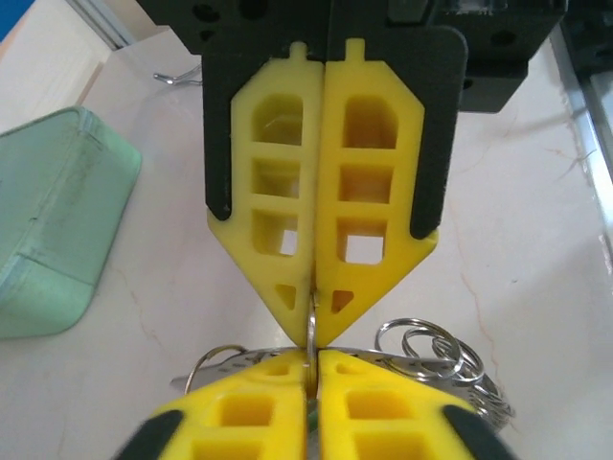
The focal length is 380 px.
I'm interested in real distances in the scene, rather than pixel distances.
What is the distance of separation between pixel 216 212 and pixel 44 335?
1.410ft

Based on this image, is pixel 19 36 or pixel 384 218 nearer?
pixel 384 218

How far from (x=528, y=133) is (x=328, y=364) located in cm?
28.8

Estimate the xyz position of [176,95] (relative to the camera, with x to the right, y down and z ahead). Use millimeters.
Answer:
(-190, -196, 547)

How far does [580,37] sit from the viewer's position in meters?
0.306

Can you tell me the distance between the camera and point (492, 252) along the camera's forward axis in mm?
257

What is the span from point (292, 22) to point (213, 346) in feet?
0.931

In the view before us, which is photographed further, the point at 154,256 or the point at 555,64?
the point at 154,256

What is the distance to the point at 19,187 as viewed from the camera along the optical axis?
0.398 metres

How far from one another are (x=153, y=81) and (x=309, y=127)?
619 mm

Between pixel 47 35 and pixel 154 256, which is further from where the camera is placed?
pixel 47 35

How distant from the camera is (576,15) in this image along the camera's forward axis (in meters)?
0.315

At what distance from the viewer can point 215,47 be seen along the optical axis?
0.077 metres

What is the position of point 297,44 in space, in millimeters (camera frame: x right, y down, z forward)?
(-2, -37, 75)

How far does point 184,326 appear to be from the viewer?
333 mm

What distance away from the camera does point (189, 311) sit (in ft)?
1.111

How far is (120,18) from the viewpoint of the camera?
0.765m
